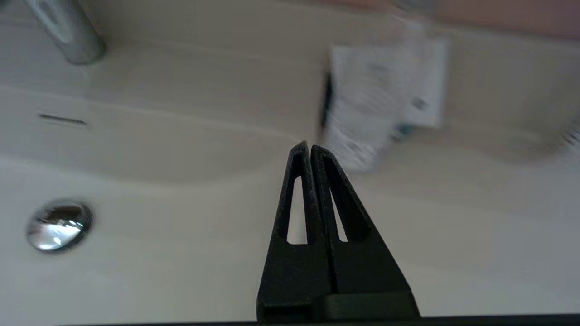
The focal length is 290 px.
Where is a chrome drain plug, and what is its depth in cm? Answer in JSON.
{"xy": [59, 224], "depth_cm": 36.7}
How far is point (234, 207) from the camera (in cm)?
35.0
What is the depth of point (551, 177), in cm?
36.0
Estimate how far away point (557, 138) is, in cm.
36.5
